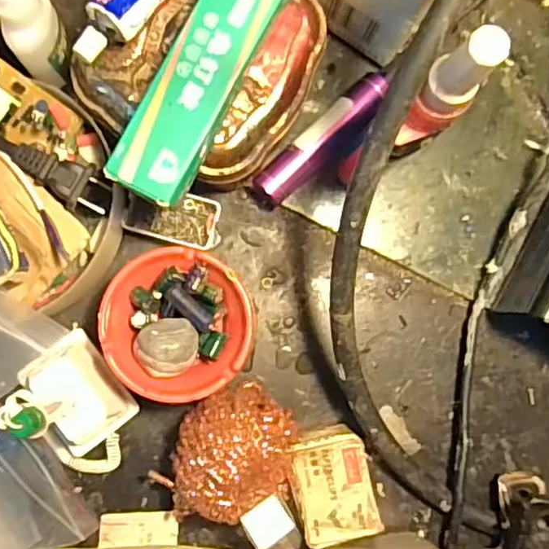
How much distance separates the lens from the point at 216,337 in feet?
1.098

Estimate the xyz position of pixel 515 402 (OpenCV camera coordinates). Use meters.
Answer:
(0.137, 0.073, 0.377)

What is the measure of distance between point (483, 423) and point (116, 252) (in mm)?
232

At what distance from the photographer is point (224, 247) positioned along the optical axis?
1.211 ft

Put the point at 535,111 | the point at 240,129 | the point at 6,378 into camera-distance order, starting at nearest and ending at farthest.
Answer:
the point at 240,129 < the point at 6,378 < the point at 535,111

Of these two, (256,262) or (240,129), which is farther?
(256,262)

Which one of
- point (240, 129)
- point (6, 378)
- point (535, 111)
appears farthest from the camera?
point (535, 111)

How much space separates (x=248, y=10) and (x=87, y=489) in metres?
0.267

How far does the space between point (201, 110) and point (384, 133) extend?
0.083 m

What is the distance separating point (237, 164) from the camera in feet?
1.051

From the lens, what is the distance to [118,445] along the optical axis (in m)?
0.346

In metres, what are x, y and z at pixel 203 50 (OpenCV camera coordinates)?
(-0.033, -0.103, 0.281)

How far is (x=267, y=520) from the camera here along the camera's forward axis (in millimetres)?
318

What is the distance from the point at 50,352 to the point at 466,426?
23.3 cm

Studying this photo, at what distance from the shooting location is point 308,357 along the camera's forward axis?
369 mm

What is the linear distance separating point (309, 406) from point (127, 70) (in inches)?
8.34

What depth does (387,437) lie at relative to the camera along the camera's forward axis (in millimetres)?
346

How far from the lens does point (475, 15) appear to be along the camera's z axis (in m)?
0.382

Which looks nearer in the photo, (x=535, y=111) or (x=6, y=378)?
(x=6, y=378)

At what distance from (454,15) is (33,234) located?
8.89 inches

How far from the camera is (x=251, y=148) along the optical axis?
319 millimetres

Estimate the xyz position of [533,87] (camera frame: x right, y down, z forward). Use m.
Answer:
(0.152, -0.112, 0.383)

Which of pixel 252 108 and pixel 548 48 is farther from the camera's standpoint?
pixel 548 48
